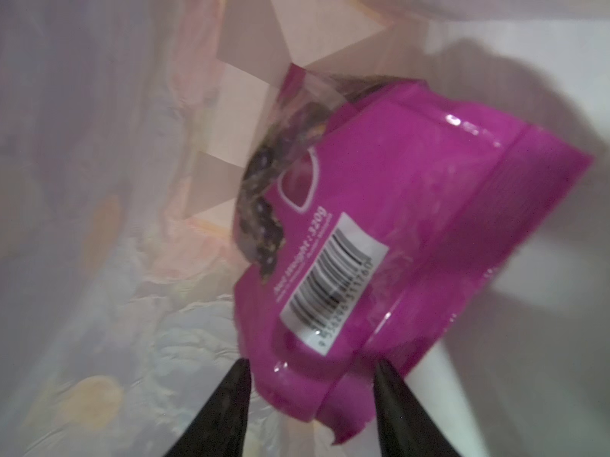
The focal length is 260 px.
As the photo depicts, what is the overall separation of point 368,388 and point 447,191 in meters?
0.07

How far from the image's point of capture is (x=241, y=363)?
0.09m

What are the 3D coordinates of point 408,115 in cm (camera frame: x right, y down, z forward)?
(3.5, -3.5, 8.5)

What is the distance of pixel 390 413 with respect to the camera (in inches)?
2.95

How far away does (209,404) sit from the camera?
7.3 centimetres

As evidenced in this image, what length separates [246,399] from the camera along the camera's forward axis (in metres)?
0.09

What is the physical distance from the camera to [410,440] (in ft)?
0.21

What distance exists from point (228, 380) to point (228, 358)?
0.13 m

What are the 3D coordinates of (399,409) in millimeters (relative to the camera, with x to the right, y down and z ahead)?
(26, 46, 70)

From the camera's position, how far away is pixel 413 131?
84mm

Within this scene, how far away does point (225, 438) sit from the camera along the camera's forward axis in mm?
72

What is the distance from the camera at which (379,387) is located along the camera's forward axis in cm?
8.7

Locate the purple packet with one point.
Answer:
(402, 221)
